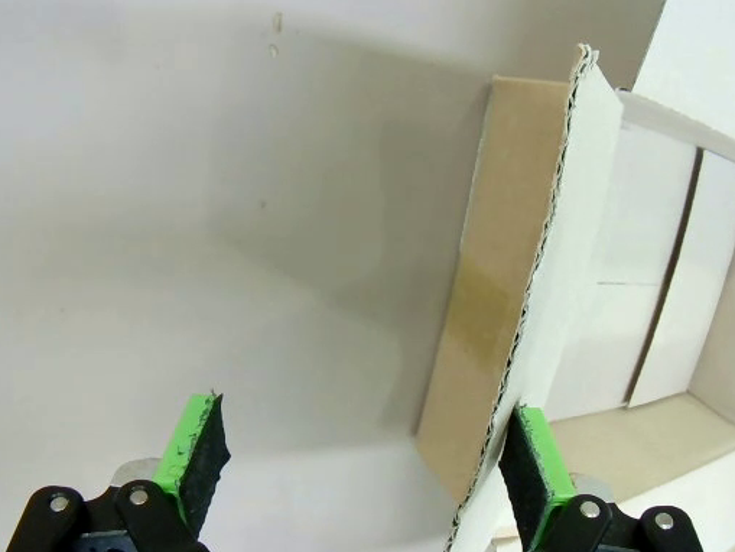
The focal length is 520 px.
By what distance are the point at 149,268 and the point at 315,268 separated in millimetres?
90

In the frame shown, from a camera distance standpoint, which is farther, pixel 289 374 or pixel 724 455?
pixel 724 455

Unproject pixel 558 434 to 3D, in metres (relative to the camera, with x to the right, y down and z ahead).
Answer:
(0.154, 0.126, 0.390)

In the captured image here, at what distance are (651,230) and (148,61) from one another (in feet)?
1.225

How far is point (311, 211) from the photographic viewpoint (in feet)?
0.898

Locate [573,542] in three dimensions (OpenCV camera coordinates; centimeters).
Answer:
(3.9, 4.9, 8.4)

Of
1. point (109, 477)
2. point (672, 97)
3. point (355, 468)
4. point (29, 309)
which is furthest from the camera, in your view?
point (355, 468)

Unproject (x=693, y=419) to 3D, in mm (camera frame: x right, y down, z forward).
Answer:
(323, 138, 433)

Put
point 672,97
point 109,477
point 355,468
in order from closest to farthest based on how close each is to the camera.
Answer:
point 672,97 < point 109,477 < point 355,468

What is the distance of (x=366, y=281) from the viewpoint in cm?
30.1

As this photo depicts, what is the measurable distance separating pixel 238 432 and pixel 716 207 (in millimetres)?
444

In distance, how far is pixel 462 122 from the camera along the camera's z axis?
0.947 ft

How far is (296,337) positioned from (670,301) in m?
0.338

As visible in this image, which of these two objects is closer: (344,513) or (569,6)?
(569,6)

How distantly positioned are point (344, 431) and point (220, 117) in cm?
21.1

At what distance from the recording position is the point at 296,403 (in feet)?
1.028

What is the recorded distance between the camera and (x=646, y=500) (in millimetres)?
324

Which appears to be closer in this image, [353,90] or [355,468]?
[353,90]

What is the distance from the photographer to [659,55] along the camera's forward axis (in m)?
0.153

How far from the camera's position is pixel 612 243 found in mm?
364

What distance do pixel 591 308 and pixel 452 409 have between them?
0.143 meters

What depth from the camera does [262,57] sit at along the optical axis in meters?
0.236

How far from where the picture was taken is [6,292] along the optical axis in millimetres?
225
